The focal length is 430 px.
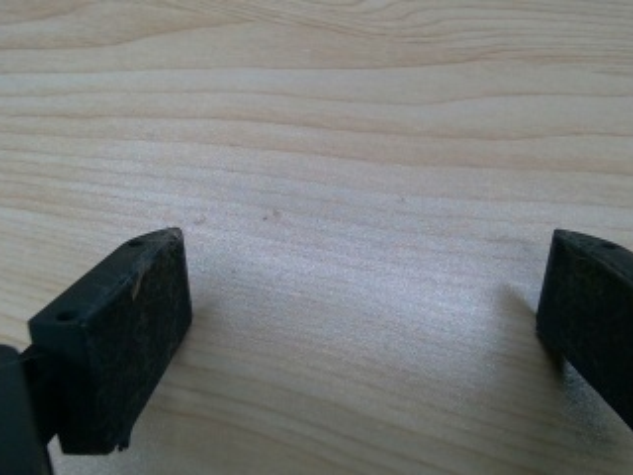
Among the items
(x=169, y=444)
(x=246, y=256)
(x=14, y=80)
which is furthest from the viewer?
(x=14, y=80)

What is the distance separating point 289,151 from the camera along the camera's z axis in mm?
133

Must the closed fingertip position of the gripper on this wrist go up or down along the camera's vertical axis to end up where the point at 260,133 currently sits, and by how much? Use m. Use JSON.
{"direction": "up", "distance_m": 0.039}

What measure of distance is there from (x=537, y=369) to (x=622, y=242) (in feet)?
0.156

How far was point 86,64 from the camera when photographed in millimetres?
150

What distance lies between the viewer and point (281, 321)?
110 mm

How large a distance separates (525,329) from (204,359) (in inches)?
3.20

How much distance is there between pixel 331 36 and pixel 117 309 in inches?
4.96

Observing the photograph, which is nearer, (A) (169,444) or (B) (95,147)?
(A) (169,444)

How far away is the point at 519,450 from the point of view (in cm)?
9.6

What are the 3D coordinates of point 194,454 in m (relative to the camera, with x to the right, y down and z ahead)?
(-0.027, 0.049, 0.097)

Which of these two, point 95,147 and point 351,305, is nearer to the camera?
point 351,305

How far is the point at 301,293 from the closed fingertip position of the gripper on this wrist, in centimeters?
1.8

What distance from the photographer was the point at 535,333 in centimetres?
10.8

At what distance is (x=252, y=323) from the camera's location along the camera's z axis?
0.110 meters

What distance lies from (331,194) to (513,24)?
0.101 meters

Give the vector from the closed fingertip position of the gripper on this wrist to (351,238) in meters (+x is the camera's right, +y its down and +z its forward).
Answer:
(-0.003, -0.006, 0.008)

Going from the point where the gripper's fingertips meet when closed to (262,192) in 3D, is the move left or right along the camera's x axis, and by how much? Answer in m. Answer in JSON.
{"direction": "left", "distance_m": 0.028}

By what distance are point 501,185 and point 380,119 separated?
4.3 centimetres

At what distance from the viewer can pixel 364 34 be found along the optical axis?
0.155 meters

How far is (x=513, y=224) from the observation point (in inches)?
4.80

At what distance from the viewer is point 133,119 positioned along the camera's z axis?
0.139 meters

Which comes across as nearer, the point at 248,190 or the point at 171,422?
the point at 171,422

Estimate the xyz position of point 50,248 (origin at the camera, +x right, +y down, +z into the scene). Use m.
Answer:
(-0.073, 0.003, 0.120)

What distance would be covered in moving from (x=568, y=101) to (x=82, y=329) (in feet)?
0.507

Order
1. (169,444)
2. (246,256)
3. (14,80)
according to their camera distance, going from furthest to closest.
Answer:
(14,80), (246,256), (169,444)

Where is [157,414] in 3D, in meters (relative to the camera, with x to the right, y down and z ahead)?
(-0.037, 0.041, 0.101)
